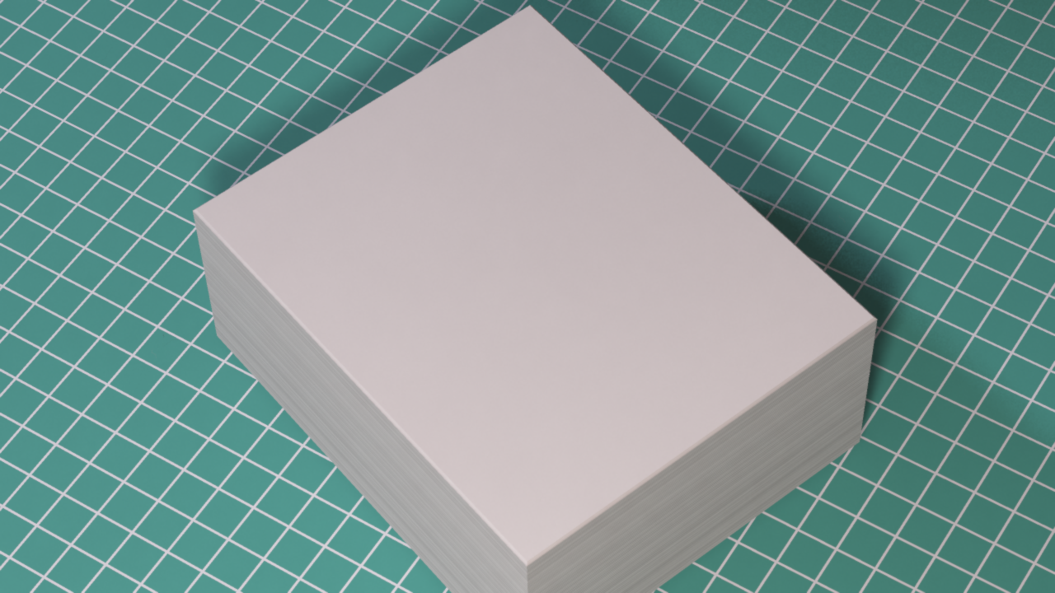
Tell me the distance between the camera and the box at x=535, y=323.
1) 55.3 cm
2) 38.7 cm
3) 27.0 cm
4) 79.1 cm
Answer: 4)
What's the distance from my viewpoint to the point at x=482, y=504?
1) 75.4 cm
2) 131.8 cm
3) 230.2 cm
4) 402.1 cm
Answer: 1)
If I drew a straight line from the point at x=420, y=263 to the box at x=535, y=323, how long would it be?
1) 18.9 cm
2) 1.9 cm
3) 8.8 cm
4) 4.1 cm
Answer: 4)
For this image, determine the depth of the point at x=374, y=501.
1) 82.8 cm
2) 140.4 cm
3) 237.8 cm
Answer: 1)
What's the camera depth reading for the point at x=287, y=479?
1) 84.0 cm
2) 320.8 cm
3) 164.2 cm
Answer: 1)
